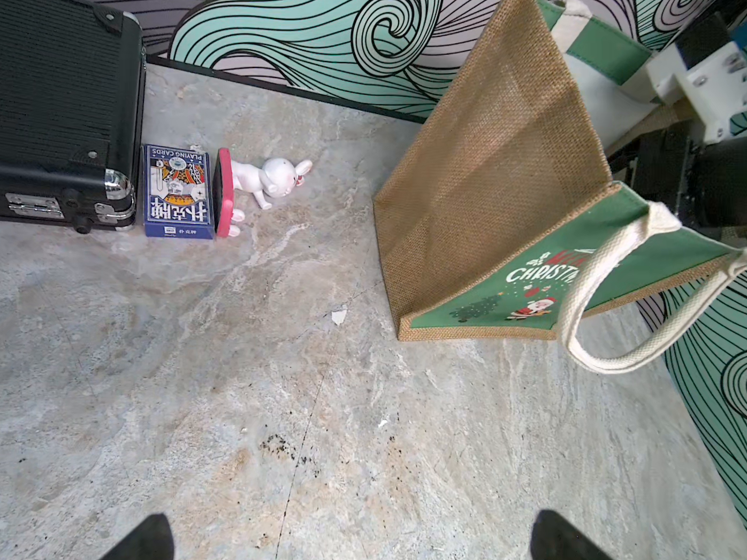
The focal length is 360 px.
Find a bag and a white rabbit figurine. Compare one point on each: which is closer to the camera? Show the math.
Bag: at (520, 244), depth ≈ 26.2 cm
White rabbit figurine: at (270, 180), depth ≈ 37.3 cm
Comparison: 26.2 < 37.3
Answer: bag
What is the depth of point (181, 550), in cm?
26.1
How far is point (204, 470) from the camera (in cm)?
28.4
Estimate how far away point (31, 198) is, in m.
0.27
